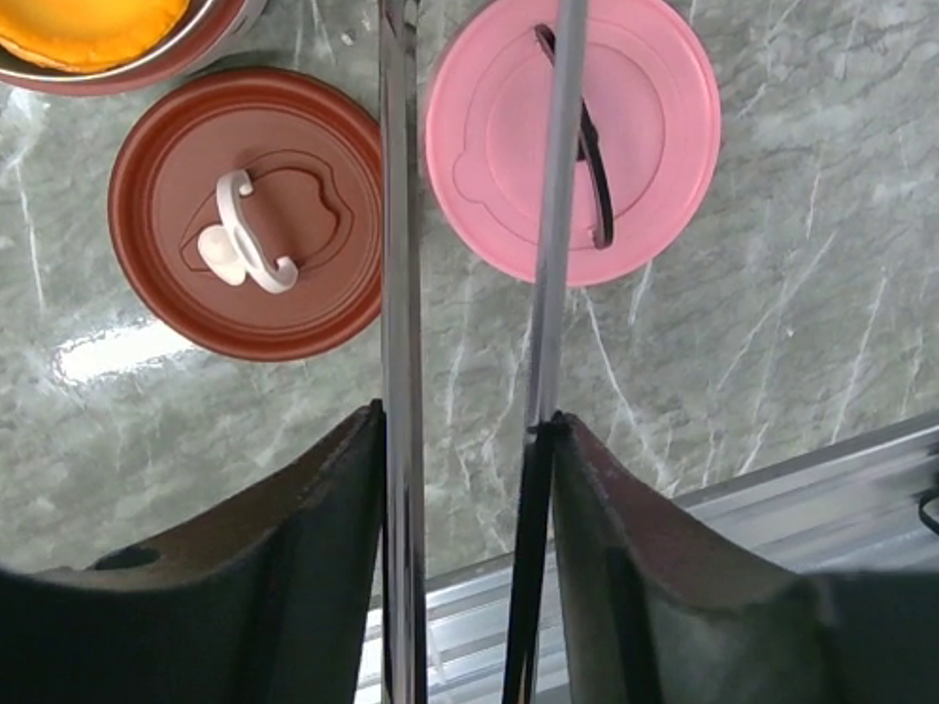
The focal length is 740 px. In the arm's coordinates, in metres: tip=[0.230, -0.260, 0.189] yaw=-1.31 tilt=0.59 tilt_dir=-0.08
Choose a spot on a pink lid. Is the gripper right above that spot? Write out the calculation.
Pink lid: pixel (649, 82)
Where the gripper would land: (396, 246)
Error right in the image ≈ 0.101 m
Error up in the image ≈ 0.067 m
Image right, in the arm's axes = (cos(yaw), sin(yaw)) = (cos(-1.31), sin(-1.31)) = (0.258, -0.966)
Image up, in the arm's axes = (-sin(yaw), cos(yaw)) = (0.966, 0.258)
Move = error right × image right + error up × image up = 0.101 × (0.258, -0.966) + 0.067 × (0.966, 0.258) = (0.091, -0.080) m
New position = tip + move = (0.230, -0.260) + (0.091, -0.080) = (0.321, -0.340) m
Length of the move = √(0.091² + (-0.080)²) = 0.121 m
Lined up (within 0.02 m)? 0.121 ≥ 0.02, so no
